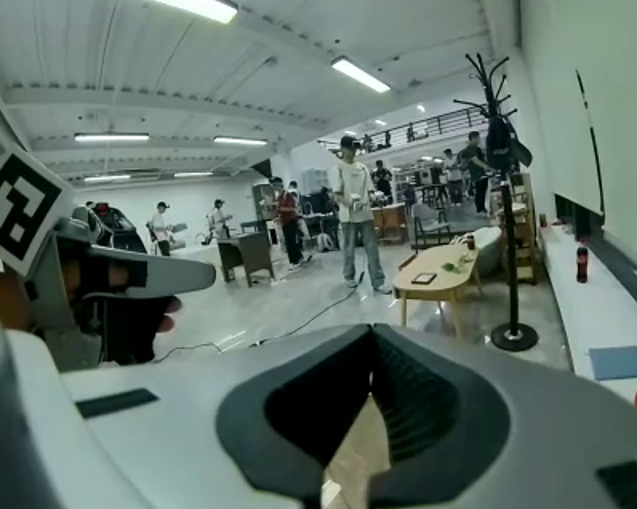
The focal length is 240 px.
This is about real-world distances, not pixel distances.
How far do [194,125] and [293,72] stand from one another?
2415 millimetres

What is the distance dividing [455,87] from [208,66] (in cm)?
368.7

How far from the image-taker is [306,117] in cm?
443.9

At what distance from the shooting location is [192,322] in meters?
2.738

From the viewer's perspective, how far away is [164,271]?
0.563 ft

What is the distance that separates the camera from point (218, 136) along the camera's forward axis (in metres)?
4.260

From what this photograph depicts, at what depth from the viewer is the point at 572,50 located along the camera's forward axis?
18.98 inches

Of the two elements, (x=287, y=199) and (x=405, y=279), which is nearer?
(x=405, y=279)

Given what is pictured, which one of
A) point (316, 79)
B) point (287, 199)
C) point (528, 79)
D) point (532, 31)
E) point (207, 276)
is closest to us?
point (207, 276)

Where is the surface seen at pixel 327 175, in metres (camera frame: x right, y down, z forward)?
(0.151, -1.683, 5.015)

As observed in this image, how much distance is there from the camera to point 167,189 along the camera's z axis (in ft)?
17.849

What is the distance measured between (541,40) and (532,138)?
130.3 centimetres

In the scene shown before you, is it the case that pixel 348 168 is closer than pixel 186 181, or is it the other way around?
pixel 348 168

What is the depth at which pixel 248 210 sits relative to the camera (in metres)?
5.786

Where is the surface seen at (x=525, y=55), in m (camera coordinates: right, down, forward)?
(2.076, -2.039, 1.368)

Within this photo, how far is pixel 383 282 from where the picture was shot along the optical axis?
263.9cm

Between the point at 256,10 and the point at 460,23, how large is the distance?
2178 mm

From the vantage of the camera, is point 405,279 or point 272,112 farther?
point 272,112

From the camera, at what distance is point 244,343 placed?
2.107 meters

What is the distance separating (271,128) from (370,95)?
228.2 cm

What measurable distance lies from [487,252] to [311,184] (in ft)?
12.506

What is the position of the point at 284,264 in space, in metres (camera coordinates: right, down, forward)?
(-0.633, 0.194, 4.585)

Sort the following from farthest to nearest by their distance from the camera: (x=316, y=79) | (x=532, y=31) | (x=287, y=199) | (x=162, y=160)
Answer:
1. (x=162, y=160)
2. (x=287, y=199)
3. (x=316, y=79)
4. (x=532, y=31)
